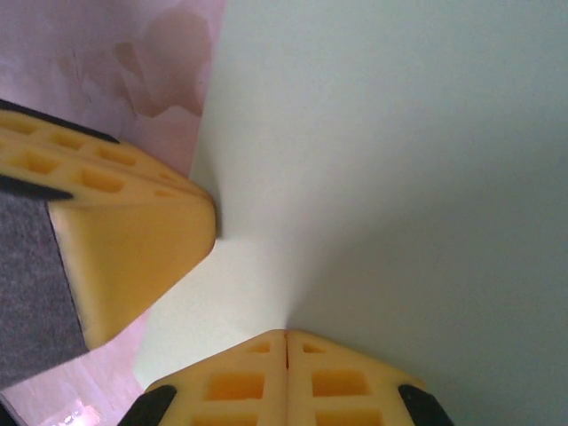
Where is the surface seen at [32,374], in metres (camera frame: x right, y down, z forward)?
(-0.053, 0.033, 0.073)

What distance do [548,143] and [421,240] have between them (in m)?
0.03

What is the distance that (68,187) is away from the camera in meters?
0.07

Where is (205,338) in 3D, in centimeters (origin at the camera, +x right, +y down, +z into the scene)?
(-2.6, 4.0, 11.4)

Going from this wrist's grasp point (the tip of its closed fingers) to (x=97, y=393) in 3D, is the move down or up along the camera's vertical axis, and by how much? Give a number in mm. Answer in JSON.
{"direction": "down", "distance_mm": 57}

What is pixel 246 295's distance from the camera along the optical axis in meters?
0.10

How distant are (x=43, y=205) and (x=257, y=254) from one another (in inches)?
1.91

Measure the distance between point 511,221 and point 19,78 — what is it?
180 millimetres

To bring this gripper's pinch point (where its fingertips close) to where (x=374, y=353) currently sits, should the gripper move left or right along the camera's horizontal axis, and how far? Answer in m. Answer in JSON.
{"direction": "right", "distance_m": 0.020}

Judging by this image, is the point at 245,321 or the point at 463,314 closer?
the point at 463,314

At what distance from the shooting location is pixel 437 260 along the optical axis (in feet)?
0.22

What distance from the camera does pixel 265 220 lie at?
0.286 feet

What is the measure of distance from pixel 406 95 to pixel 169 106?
65 millimetres

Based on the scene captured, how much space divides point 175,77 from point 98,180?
34 millimetres

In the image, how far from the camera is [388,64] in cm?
6.2

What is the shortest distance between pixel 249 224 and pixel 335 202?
0.085ft

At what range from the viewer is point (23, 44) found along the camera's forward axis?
134 millimetres

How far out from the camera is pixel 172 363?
0.13 metres

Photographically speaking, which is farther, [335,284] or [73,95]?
[73,95]

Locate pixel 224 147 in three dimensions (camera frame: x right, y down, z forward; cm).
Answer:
(-1.5, -1.8, 8.9)

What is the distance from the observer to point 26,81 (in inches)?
5.51

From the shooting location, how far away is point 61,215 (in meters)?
0.06

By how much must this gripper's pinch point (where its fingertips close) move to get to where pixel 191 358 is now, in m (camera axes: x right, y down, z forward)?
(-0.033, 0.015, 0.029)

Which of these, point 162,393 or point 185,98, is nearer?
point 162,393

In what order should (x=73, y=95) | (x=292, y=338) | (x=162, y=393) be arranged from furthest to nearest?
(x=73, y=95)
(x=292, y=338)
(x=162, y=393)

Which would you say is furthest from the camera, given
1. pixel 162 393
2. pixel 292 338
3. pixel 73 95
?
pixel 73 95

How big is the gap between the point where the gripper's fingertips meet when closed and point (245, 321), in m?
0.01
